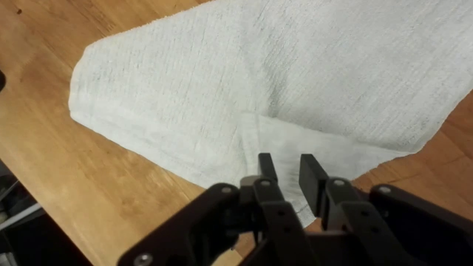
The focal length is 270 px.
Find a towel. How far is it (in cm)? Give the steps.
Pixel: (177, 81)
Endpoints: (70, 113), (449, 113)
Size in the image = 449 - 70 = 379 px
True size ~ 38.1 cm
Depth = focal length * true size / size in the image = 270 * 38.1 / 379 = 27.1 cm
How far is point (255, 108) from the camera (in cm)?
27.8
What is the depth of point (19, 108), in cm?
31.9
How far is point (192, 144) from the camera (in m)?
0.294
